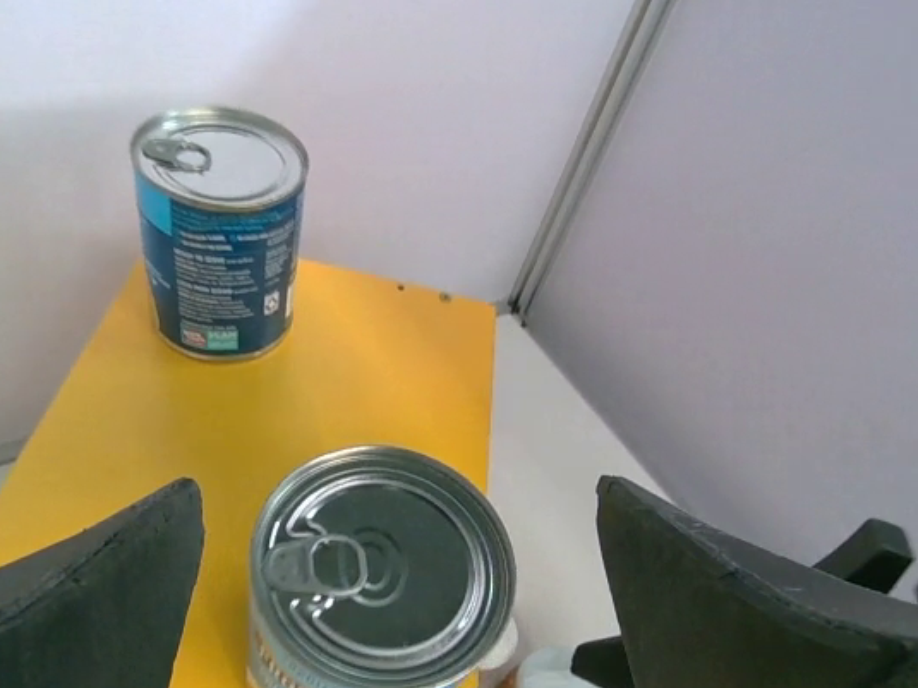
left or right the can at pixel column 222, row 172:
Left.
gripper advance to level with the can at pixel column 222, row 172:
21.7 cm.
